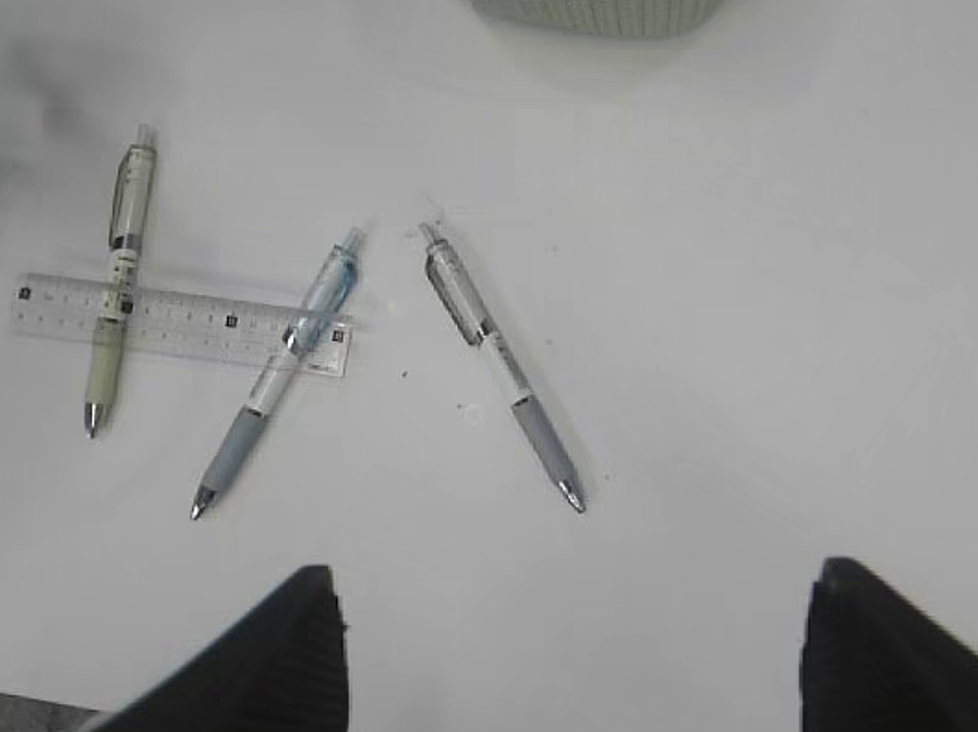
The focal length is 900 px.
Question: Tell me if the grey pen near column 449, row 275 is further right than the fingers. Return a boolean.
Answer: false

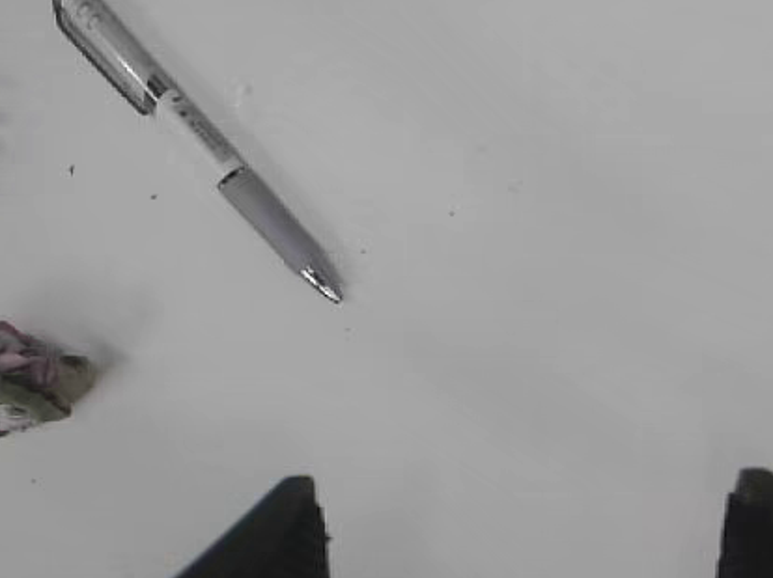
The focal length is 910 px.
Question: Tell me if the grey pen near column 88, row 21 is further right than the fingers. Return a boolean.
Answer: false

